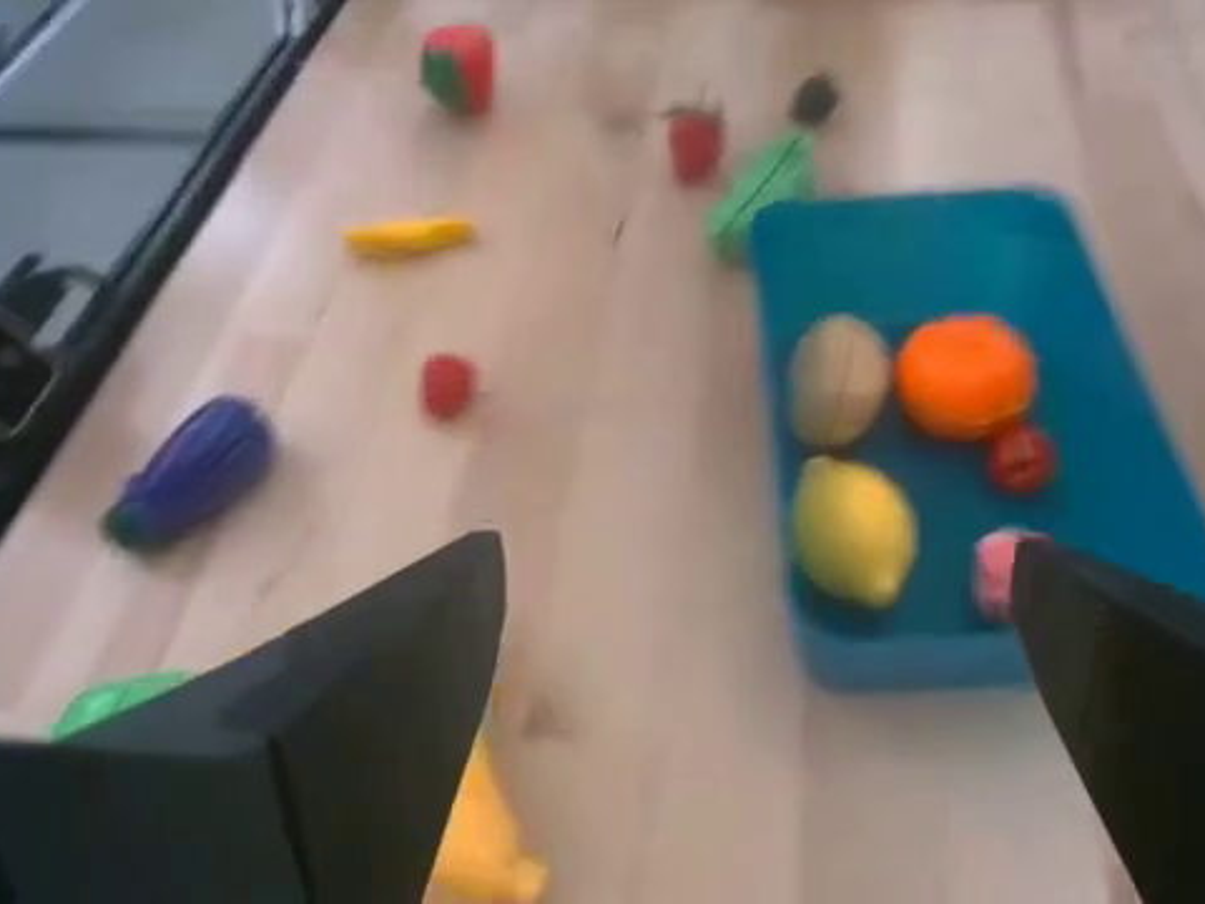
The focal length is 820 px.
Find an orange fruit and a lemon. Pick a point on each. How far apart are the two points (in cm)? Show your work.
Orange fruit: pixel (962, 367), depth ≈ 31.2 cm
Lemon: pixel (852, 505), depth ≈ 27.7 cm
Difference across the image ≈ 7.0 cm
Depth difference = 31.2 - 27.7 = 3.5 cm
Total distance = √(difference across the image² + depth difference²) = √(7.0² + 3.5²) = 7.8 cm
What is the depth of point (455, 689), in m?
0.09
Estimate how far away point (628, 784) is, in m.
0.27
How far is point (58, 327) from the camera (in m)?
0.38
